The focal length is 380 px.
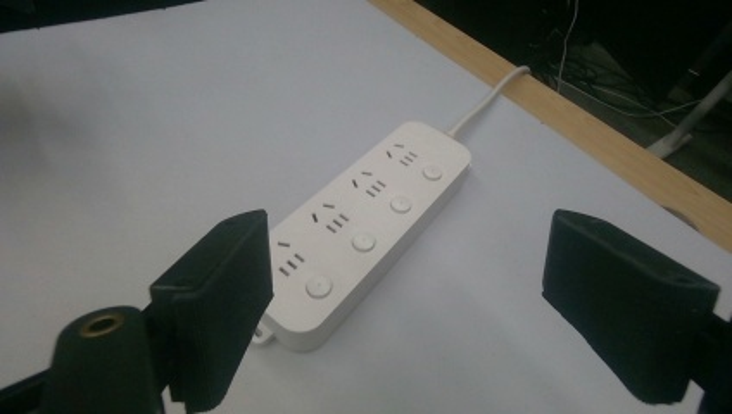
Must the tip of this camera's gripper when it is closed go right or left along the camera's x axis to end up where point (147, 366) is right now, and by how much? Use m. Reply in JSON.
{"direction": "left", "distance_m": 0.038}

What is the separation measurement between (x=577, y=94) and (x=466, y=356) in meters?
1.64

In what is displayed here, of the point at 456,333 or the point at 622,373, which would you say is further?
the point at 456,333

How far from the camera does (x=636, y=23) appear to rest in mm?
1415

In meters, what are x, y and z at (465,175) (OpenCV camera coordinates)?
(0.082, -0.027, 0.304)

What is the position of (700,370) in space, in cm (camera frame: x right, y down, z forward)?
(5.8, 2.8, 6.5)

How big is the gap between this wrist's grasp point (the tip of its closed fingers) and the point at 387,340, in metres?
0.14

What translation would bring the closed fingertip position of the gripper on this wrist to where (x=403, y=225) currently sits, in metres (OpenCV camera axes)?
(0.017, 0.003, 0.138)

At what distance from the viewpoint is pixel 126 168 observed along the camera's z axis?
30.0cm

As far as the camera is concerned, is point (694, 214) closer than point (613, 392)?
No

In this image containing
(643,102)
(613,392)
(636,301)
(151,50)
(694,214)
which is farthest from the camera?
(643,102)

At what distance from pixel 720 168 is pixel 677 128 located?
0.25 m

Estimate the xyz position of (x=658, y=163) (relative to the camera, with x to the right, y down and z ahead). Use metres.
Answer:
(0.309, -0.047, 0.391)

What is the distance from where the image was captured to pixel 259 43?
1.404 feet

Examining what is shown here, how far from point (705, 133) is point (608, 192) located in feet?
5.49

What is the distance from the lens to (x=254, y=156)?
320mm

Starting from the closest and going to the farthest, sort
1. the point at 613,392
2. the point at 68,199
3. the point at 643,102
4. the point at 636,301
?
the point at 636,301
the point at 613,392
the point at 68,199
the point at 643,102

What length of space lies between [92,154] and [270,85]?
169 mm

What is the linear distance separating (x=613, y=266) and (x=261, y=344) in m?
0.19

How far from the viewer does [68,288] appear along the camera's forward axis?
9.27 inches

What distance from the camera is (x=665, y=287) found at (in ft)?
0.22

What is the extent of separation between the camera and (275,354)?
22.3cm

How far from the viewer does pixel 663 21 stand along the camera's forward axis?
1.34m

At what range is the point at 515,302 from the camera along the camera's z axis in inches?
10.15

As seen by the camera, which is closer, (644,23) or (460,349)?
(460,349)

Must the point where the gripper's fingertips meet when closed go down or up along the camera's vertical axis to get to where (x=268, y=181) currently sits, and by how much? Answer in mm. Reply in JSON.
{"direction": "up", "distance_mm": 29}

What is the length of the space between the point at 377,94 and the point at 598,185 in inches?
8.90
